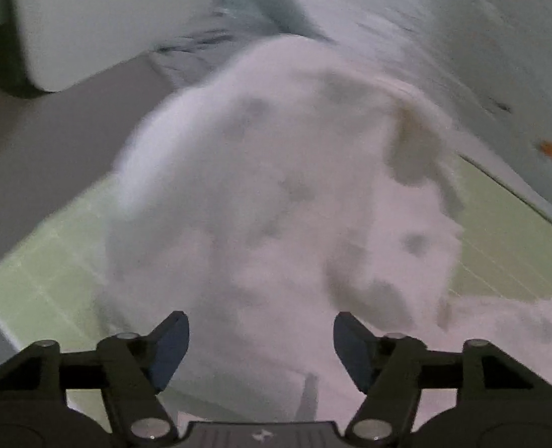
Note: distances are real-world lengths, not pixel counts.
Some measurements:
Determine the distance from the spot at (78, 129) to the spot at (471, 254).
518 millimeters.

which is nearer, the spot at (68, 297) or the spot at (517, 228)
The spot at (68, 297).

I want to know how far the spot at (68, 297) is from the spot at (105, 42).
376 millimeters.

the depth at the spot at (20, 5)?
322 millimeters.

